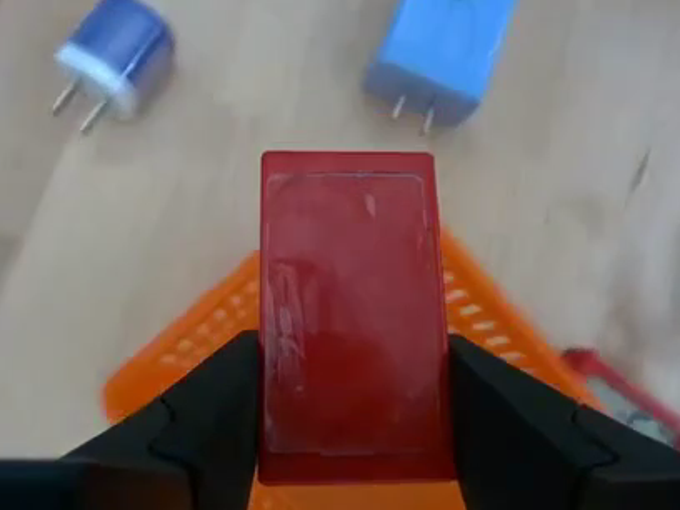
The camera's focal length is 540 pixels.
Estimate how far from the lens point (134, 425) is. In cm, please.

~6.5 cm

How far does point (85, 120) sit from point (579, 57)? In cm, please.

~22.2 cm

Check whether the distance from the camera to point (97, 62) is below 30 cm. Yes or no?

Yes

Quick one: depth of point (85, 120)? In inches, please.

~8.3 in

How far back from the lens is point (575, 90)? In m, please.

~0.257 m

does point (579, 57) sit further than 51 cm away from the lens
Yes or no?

No

